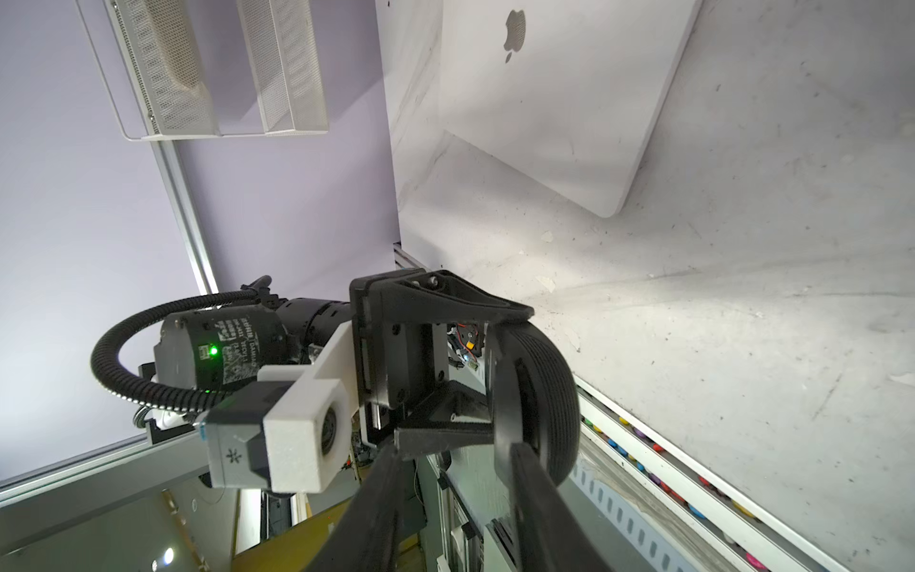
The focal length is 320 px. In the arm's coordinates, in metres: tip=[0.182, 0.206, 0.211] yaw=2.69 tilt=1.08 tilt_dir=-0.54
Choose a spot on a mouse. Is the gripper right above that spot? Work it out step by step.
Mouse: at (537, 392)
Spot straight below the gripper: (767, 309)
Error right in the picture ~ -0.015 m
Error up in the picture ~ -0.004 m
Picture right, in the arm's axes = (cos(yaw), sin(yaw)) = (cos(2.69), sin(2.69)) = (-0.900, 0.436)
Picture up, in the arm's axes = (-sin(yaw), cos(yaw)) = (-0.436, -0.900)
Move = error right * picture right + error up * picture up = -0.015 * (-0.900, 0.436) + (-0.004) * (-0.436, -0.900) = (0.015, -0.003) m
Target = tip + move = (0.182, 0.206) + (0.015, -0.003) = (0.197, 0.203) m
Distance to move = sqrt(0.015**2 + (-0.003)**2) = 0.015 m
Lined up (within 0.02 m)? 0.015 < 0.02, so yes
